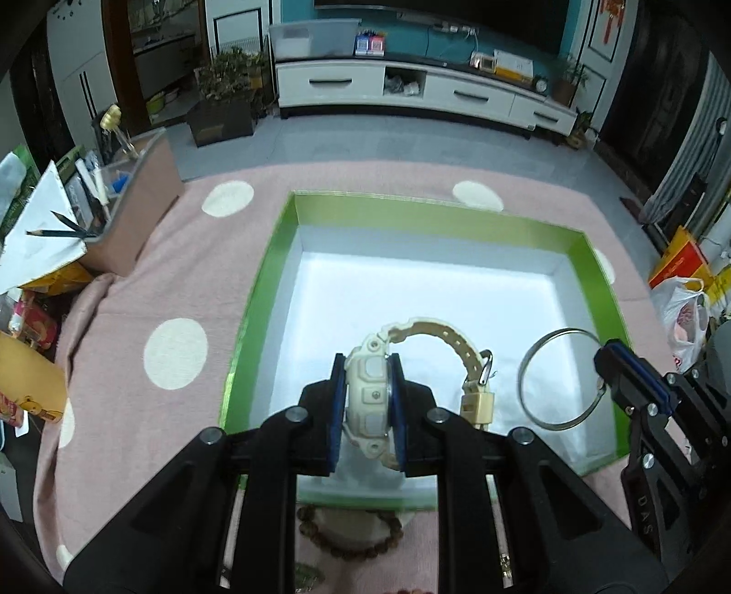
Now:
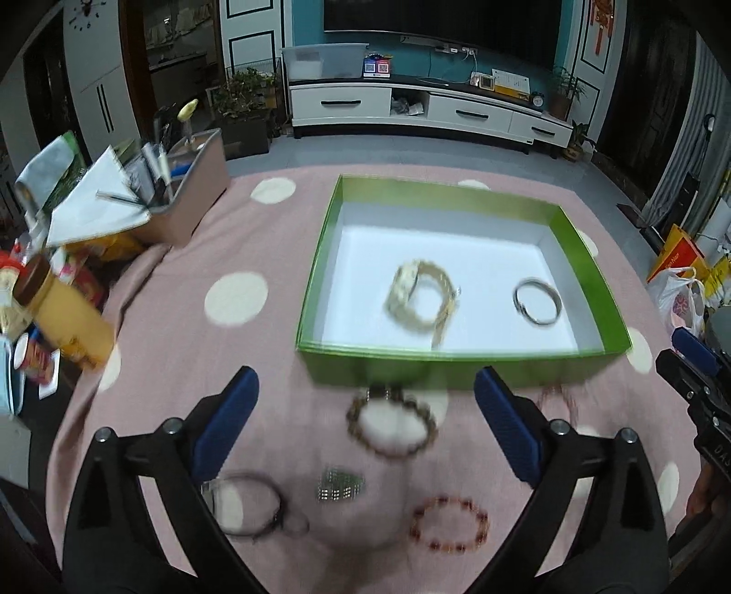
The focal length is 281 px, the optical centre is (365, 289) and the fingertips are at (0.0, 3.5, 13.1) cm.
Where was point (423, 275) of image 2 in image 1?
[414, 335]
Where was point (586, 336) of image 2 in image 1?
[597, 421]
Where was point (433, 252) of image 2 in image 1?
[418, 291]
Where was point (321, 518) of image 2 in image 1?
out of view
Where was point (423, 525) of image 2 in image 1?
out of view
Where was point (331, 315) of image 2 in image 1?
[281, 377]
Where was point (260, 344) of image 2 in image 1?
[199, 414]
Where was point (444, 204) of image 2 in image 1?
[436, 228]
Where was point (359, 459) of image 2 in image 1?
[314, 553]
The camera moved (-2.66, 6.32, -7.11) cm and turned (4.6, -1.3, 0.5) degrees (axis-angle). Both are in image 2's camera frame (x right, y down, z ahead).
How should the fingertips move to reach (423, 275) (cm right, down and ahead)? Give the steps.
In image 1: (414, 335)
Lens distortion: small
With the camera's turn undone = (414, 335) rotated by (-4.6, 1.3, -0.5) degrees = (422, 358)
Shift in y = 358 − 275 = 83 px
Pixels from centre = 358 − 289 = 69 px
Depth = (focal length × move down − pixels from centre × move ahead) / shift = (281 × 6.32 − 69 × (-7.11)) / 83 = (1775.92 − (-490.59)) / 83 = 2266.51 / 83 = 27.3 cm
Right of the camera = (x − centre x) × depth / focal length = (423 − 365) × 27.3 / 281 = 5.6 cm
Down from the camera = (y − centre y) × depth / focal length = (275 − 289) × 27.3 / 281 = -1.4 cm
From the fingertips = (right, down, depth) − fingertips = (5.6, -1.4, 27.3) − (0.0, 3.5, 13.1) = (5.6, -4.9, 14.2) cm
If I closed now, would that point be between the fingertips? no
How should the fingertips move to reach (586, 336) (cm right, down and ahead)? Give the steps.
In image 1: (597, 421)
Lens distortion: too large to triangulate
Depth by eye ≈ 22.3 cm
Right of the camera ≈ 23.0 cm
Down from the camera ≈ 4.9 cm
From the fingertips = (right, down, depth) − fingertips = (23.0, 4.9, 22.3) − (0.0, 3.5, 13.1) = (23.0, 1.4, 9.2) cm
If I closed now, would that point be between the fingertips? no
